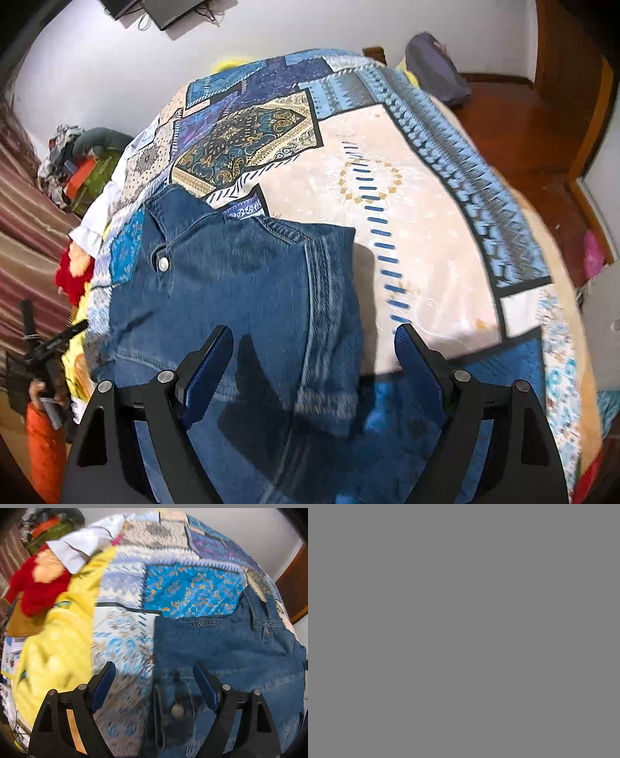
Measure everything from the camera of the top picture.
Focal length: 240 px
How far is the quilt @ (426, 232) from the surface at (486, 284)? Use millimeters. Approximately 56 millimeters.
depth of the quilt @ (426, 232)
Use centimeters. Approximately 15.2 centimeters.
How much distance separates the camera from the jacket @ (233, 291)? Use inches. Approximately 7.0 inches.
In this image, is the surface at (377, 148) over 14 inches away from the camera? No.
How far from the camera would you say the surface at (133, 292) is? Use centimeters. Approximately 30.7 centimeters.
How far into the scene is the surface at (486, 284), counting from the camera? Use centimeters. Approximately 12.5 centimeters.
